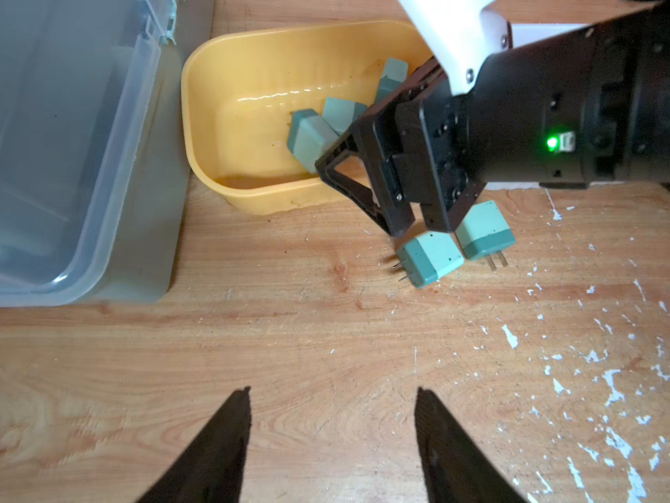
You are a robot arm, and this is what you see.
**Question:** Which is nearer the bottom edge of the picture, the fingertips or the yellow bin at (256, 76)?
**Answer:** the fingertips

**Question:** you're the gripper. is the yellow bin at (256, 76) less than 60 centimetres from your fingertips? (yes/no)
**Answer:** yes

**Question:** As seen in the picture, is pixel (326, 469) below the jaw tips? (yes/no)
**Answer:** yes

